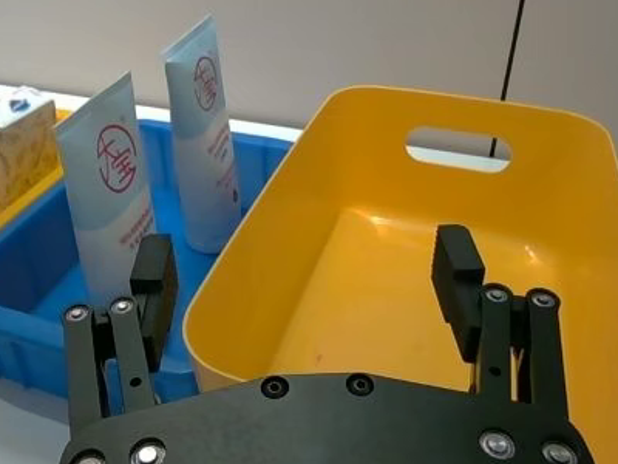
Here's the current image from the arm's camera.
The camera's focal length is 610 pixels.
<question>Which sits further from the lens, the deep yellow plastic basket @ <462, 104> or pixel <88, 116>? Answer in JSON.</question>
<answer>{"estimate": "deep yellow plastic basket @ <462, 104>"}</answer>
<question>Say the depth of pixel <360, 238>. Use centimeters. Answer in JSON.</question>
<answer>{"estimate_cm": 50.0}</answer>
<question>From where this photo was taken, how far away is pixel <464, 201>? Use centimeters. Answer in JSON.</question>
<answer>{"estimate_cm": 49.7}</answer>
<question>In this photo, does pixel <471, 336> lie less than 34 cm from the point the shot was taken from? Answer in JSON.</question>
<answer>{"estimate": true}</answer>
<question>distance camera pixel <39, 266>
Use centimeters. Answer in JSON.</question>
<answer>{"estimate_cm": 41.1}</answer>
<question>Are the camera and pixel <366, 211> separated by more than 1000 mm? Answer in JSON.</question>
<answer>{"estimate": false}</answer>
